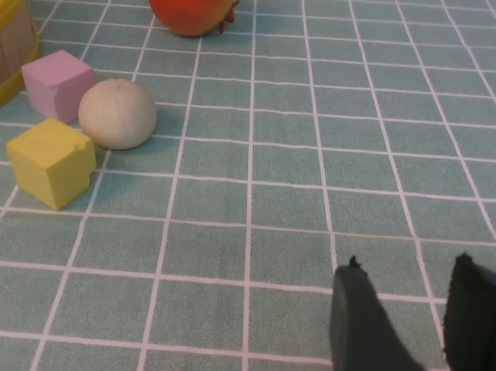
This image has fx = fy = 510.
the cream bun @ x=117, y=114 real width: 5.2 cm
